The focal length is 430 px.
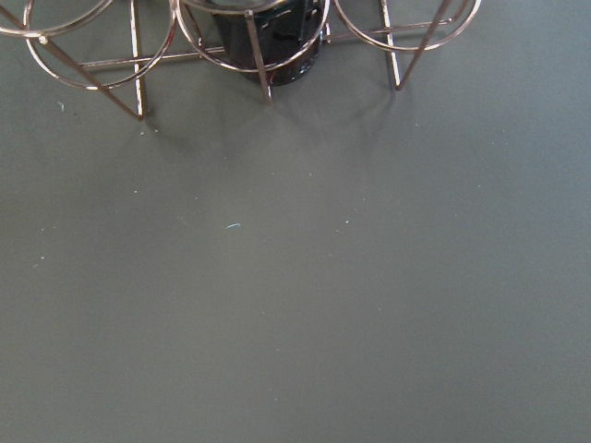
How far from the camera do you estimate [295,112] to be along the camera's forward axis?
302 mm

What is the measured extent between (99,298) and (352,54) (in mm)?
245

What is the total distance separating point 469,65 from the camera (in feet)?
0.991

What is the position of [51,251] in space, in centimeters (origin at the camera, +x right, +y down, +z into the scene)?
(-17.0, 1.9, 29.8)

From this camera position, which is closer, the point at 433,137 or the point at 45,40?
the point at 45,40

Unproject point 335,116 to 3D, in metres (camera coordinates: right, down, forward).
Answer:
(0.028, -0.075, 0.301)

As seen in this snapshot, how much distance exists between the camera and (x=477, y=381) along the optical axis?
28.5cm

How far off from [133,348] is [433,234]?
0.716ft

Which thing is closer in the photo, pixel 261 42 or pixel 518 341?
pixel 261 42

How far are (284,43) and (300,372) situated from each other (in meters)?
0.207

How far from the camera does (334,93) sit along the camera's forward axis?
303mm

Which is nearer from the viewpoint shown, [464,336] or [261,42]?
[261,42]

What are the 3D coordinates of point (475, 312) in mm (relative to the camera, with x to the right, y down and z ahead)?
(120, 59, 288)

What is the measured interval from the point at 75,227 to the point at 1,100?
10.9 cm

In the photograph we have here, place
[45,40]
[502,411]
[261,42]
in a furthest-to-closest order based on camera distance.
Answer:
1. [502,411]
2. [261,42]
3. [45,40]

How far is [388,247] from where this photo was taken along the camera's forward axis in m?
0.293

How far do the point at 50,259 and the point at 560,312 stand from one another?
350 millimetres

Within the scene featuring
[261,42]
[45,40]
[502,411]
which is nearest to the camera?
[45,40]

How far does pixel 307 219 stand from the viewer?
0.971 ft

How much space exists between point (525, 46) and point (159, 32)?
0.856 ft

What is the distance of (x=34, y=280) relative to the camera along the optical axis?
297 millimetres

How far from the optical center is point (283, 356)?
11.38 inches

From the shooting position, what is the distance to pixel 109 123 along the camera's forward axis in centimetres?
30.4
